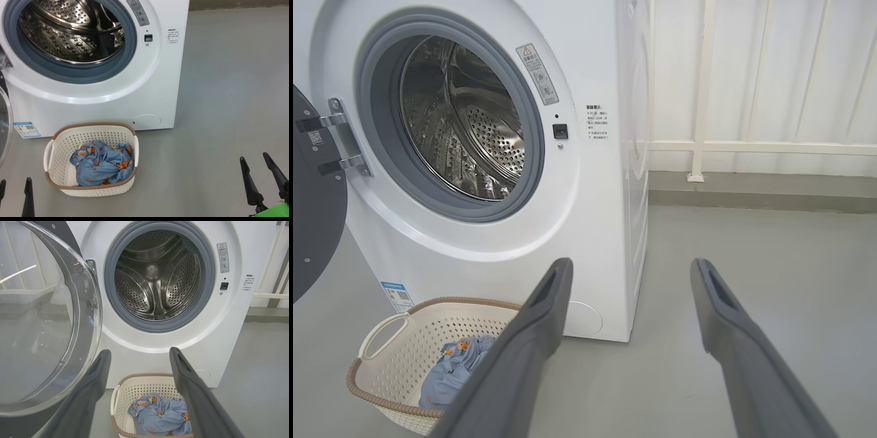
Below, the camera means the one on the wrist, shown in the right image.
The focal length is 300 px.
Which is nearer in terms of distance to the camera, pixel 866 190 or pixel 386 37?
pixel 386 37

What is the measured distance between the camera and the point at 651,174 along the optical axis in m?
1.339

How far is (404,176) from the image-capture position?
565 millimetres

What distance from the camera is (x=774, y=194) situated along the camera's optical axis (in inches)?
43.08

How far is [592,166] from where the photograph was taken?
0.442 metres

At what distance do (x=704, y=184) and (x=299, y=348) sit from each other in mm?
1331

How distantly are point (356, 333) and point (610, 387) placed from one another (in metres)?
0.625

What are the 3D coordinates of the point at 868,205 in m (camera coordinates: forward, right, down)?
(0.995, 1.057, -0.049)

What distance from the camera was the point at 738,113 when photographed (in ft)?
3.705

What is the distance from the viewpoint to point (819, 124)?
1.048m

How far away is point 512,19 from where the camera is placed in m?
0.390

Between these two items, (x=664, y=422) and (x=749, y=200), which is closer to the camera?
(x=664, y=422)

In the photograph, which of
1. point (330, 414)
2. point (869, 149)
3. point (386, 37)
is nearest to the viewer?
point (386, 37)

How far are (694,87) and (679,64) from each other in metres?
0.101

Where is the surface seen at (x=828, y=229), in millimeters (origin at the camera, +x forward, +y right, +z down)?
(946, 838, 37)

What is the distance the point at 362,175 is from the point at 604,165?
0.451 m

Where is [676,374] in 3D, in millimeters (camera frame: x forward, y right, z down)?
(558, 173, 297)

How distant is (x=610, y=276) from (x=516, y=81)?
340mm

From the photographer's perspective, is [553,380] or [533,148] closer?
[533,148]

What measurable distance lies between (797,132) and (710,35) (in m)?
0.494

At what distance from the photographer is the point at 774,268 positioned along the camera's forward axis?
79.8 cm

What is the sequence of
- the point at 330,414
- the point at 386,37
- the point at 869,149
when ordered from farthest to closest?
the point at 869,149 > the point at 330,414 > the point at 386,37

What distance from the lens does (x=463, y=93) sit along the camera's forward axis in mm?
725
